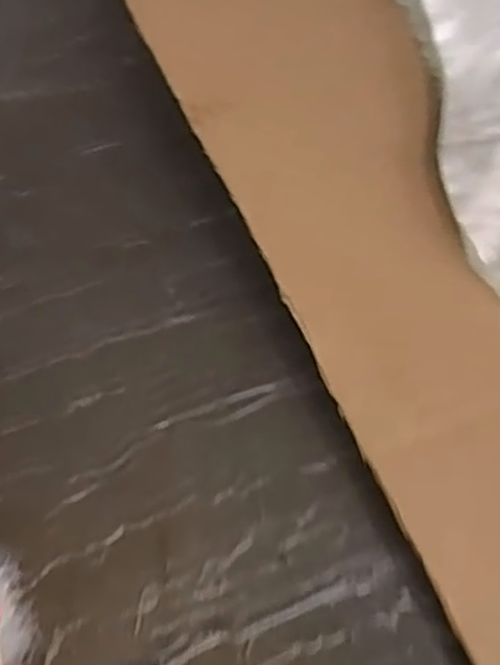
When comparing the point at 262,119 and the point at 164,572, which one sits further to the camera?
the point at 262,119

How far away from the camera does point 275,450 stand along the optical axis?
336 millimetres

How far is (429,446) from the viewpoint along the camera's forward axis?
1.012ft

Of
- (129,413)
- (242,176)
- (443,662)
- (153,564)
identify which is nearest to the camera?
(443,662)

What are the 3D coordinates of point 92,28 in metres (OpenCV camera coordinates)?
(-0.124, -0.240, 0.528)

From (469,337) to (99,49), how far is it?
14.35 inches

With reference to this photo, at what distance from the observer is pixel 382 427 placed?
12.32 inches

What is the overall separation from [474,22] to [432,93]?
0.180 feet

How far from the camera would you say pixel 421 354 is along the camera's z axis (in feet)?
1.080

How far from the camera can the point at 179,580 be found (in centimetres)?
30.4

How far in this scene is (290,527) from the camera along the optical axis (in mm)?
314

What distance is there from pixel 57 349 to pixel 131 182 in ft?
0.452

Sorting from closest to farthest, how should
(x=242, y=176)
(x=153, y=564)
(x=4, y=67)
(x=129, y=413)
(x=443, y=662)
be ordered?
(x=443, y=662) → (x=153, y=564) → (x=129, y=413) → (x=242, y=176) → (x=4, y=67)

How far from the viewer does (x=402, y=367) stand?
1.072ft

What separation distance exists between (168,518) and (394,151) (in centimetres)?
23.7

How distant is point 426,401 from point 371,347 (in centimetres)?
3.7

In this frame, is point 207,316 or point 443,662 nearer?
point 443,662

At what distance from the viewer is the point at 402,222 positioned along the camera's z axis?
36.6cm

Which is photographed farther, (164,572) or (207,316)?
(207,316)

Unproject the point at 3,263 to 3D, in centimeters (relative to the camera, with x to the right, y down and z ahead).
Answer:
(-15.1, -4.3, 41.3)

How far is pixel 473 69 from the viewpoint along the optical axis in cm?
39.7

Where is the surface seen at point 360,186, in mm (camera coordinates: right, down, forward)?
(63, -83, 382)

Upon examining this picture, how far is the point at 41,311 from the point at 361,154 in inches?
8.15
